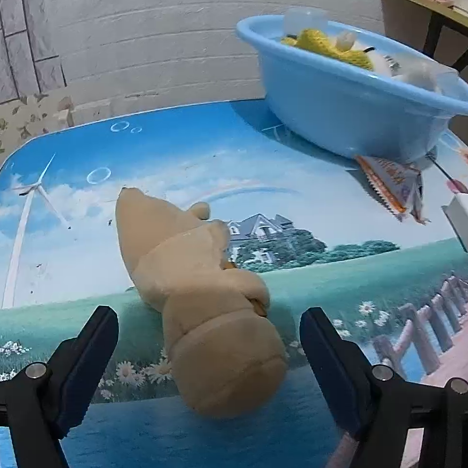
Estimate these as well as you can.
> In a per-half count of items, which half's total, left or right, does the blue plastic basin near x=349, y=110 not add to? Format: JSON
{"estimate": "left"}
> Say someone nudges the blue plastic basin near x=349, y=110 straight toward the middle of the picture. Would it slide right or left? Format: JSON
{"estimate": "left"}
